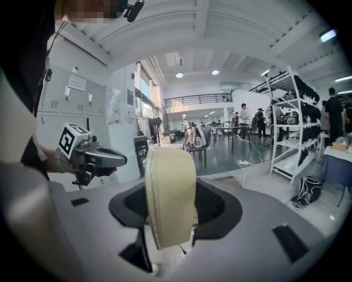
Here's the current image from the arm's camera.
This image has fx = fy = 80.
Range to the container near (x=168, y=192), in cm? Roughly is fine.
8
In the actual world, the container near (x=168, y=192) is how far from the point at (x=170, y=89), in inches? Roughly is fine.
262
